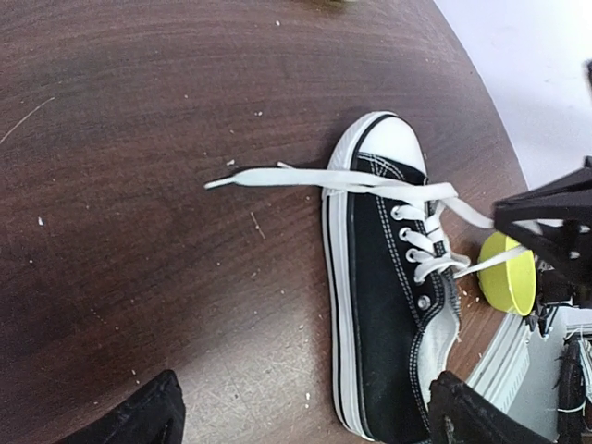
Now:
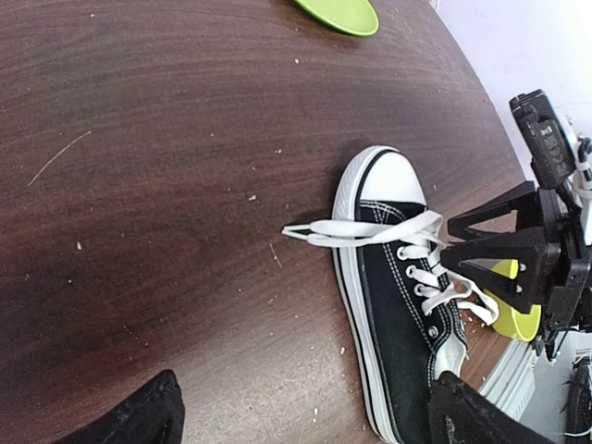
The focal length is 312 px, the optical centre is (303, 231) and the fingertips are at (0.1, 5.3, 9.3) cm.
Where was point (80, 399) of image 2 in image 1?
[48, 394]
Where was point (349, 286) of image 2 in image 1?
[335, 256]
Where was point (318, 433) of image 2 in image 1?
[311, 420]
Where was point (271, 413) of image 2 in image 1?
[259, 401]
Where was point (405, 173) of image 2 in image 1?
[407, 137]
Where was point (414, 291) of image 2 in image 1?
[406, 257]
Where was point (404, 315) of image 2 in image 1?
[392, 284]
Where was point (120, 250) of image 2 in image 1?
[85, 223]
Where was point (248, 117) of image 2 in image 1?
[225, 78]
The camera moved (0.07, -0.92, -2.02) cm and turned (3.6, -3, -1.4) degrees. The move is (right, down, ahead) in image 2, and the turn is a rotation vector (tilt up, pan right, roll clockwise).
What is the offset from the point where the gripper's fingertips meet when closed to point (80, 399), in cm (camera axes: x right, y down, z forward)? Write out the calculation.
Match in image 1: (48, 394)
Lens distortion: too large to triangulate
Depth ≈ 12.8 cm
Right of the camera ≈ -12.8 cm
Down from the camera ≈ 9.6 cm
Offset = (right, down, depth) - fingertips = (-12.8, 9.6, 12.8) - (0.1, 5.3, 9.3) = (-12.9, 4.3, 3.5) cm
Is that point where the fingertips would close? no
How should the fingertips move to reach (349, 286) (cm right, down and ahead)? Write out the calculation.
Match in image 1: (335, 256)
Lens distortion: small
Without the rotation = (335, 256) rotated by (-3.6, 3, 1.4) degrees = (351, 277)
Disparity in y = 277 - 286 = -9 px, too small to triangulate
Depth ≈ 22.5 cm
Right of the camera = (x - centre x) × depth / focal length = (349 - 303) × 22.5 / 312 = 3.3 cm
Down from the camera = (y - centre y) × depth / focal length = (286 - 231) × 22.5 / 312 = 4.0 cm
Offset = (right, down, depth) - fingertips = (3.3, 4.0, 22.5) - (0.1, 5.3, 9.3) = (3.2, -1.3, 13.2) cm
Is that point where the fingertips would close? no
